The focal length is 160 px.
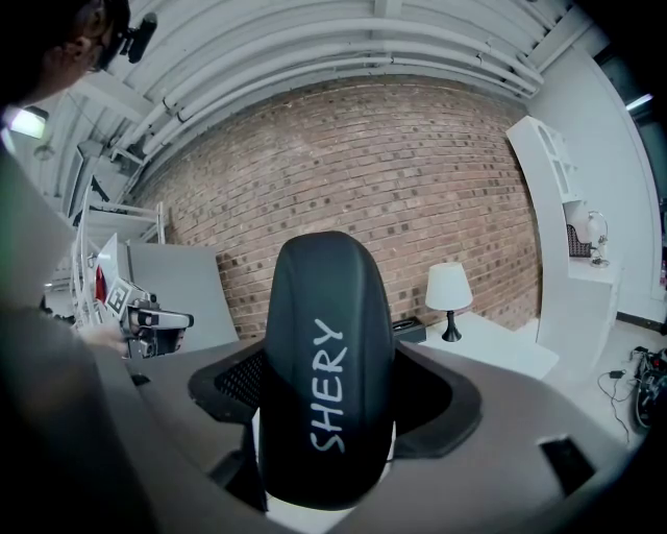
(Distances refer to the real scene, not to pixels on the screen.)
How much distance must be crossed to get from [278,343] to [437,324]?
3.307 feet

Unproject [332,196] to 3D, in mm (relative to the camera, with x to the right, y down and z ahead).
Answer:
(-6, -364, 817)

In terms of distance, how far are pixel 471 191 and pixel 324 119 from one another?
3.422 feet

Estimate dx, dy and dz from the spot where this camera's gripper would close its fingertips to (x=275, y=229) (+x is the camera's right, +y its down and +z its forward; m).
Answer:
(-0.322, -0.242, 0.739)

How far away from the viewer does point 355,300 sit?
0.245ft

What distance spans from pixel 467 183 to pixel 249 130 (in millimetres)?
1503

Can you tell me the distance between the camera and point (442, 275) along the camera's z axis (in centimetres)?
60.8

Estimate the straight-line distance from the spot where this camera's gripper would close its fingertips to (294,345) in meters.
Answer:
0.040

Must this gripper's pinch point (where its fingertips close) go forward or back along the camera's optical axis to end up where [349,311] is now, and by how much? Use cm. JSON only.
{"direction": "back", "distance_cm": 3.4}

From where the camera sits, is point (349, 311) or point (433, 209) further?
point (433, 209)

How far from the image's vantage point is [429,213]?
78.7cm

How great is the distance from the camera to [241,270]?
2.852 feet

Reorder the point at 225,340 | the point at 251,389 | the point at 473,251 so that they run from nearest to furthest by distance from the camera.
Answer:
the point at 251,389, the point at 225,340, the point at 473,251

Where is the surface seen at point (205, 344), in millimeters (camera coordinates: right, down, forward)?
(-616, 390, 581)

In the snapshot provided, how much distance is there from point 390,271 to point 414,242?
21.0cm

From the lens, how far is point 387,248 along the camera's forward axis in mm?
812

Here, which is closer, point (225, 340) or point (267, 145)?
point (225, 340)

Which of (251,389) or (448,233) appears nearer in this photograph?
(251,389)

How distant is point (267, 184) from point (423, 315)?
1.196 metres

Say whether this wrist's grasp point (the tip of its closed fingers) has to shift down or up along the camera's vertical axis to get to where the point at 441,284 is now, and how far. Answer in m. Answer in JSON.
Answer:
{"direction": "down", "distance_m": 0.037}

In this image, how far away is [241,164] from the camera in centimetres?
84.3

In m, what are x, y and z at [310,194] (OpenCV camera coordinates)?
(-0.133, -0.382, 0.825)

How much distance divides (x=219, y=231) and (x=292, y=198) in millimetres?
526

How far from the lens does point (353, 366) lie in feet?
0.207

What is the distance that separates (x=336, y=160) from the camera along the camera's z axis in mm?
806

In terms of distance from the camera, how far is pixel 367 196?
2.644 ft

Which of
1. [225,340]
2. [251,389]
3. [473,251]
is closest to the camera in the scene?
[251,389]
